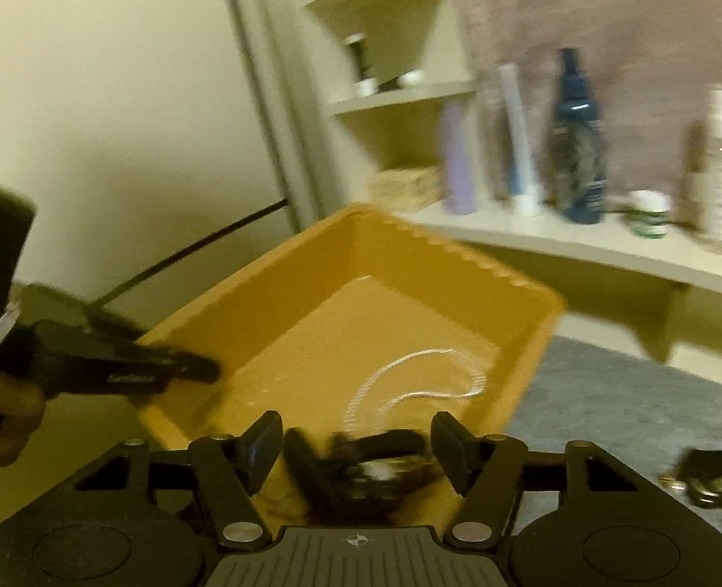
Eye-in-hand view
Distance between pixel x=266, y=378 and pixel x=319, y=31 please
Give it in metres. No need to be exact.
0.35 metres

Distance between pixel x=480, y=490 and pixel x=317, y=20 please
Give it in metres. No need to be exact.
0.43 metres

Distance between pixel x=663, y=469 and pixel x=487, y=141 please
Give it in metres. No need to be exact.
0.33 metres

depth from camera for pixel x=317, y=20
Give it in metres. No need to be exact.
0.33 metres

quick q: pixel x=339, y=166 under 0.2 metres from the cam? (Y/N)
N

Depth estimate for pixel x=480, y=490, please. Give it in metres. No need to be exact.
0.07 metres

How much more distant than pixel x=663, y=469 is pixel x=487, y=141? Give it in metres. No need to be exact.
0.17 metres

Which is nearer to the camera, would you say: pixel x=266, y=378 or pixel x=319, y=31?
pixel x=266, y=378

